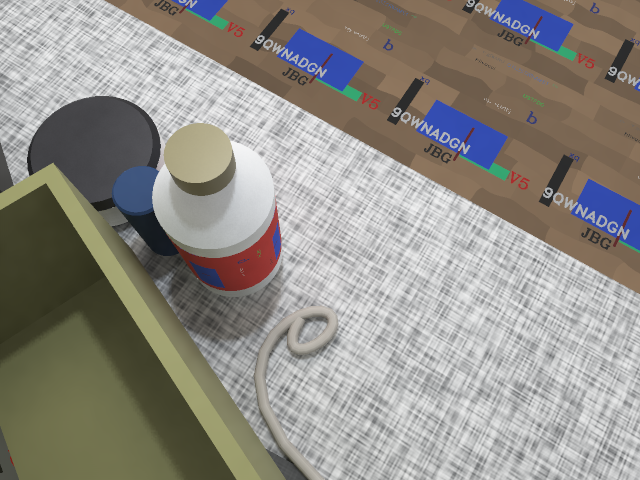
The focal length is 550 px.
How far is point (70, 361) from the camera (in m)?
0.339
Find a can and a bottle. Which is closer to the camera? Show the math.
Can: at (97, 147), depth ≈ 35.5 cm
Bottle: at (219, 210), depth ≈ 25.9 cm
Compare the depths: 25.9 < 35.5
Answer: bottle
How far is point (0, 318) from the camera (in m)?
0.318
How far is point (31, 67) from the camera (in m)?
0.417
